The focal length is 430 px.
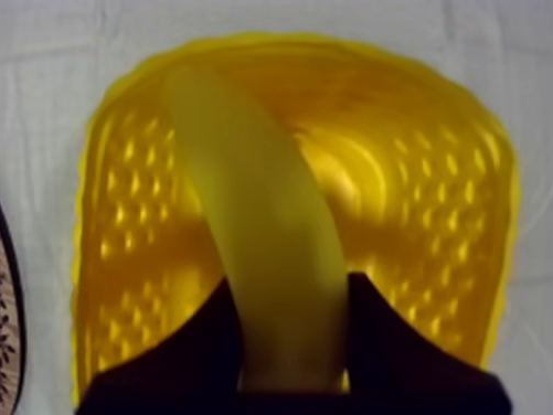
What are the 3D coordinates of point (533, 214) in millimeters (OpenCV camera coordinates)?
(187, 5, 272)

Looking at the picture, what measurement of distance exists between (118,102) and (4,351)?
0.716ft

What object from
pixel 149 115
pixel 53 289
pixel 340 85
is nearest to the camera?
pixel 149 115

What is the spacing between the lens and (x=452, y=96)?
0.546 feet

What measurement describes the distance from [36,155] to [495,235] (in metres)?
0.278

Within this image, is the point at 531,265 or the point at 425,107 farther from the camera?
the point at 531,265

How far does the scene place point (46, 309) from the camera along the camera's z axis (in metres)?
0.262

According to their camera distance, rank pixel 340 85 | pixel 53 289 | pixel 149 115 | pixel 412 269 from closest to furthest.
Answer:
1. pixel 149 115
2. pixel 340 85
3. pixel 412 269
4. pixel 53 289

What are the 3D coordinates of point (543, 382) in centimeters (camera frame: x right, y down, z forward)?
(21.6, 14.5, 28.0)

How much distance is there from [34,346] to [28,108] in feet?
0.545

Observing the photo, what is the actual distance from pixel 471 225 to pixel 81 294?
182 mm

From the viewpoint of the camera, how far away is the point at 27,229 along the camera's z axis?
259 mm

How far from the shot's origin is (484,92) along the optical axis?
10.52 inches

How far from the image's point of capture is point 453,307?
201 mm

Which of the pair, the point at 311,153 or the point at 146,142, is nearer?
the point at 146,142

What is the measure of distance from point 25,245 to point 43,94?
103 millimetres

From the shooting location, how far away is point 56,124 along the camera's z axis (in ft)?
0.843

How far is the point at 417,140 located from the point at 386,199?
0.050 m

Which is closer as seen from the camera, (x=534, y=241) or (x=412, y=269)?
(x=412, y=269)

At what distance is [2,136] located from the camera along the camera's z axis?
0.255 meters

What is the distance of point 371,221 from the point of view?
264mm

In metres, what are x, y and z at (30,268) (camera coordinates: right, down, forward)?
(-0.171, 0.042, 0.260)

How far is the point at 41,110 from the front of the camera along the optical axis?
256 millimetres
